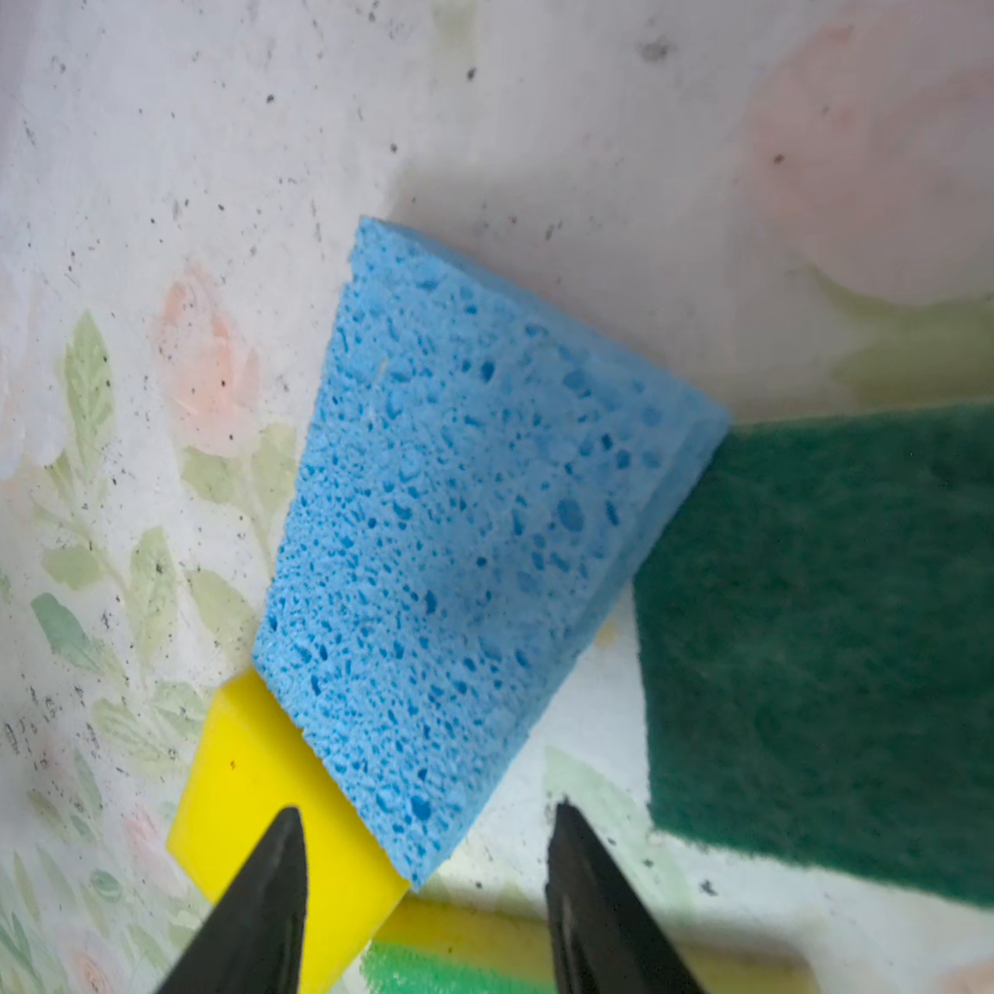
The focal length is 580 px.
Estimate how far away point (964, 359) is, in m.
0.09
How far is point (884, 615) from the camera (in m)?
0.08
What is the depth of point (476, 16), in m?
0.11
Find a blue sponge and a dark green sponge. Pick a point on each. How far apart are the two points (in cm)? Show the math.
Blue sponge: pixel (508, 453), depth ≈ 10.0 cm
Dark green sponge: pixel (956, 603), depth ≈ 7.9 cm
Offset across the image ≈ 6.2 cm
Depth offset = 10.0 − 7.9 = 2.1 cm
Distance = √(offset across the image² + depth offset²) = √(6.2² + 2.1²) = 6.5 cm
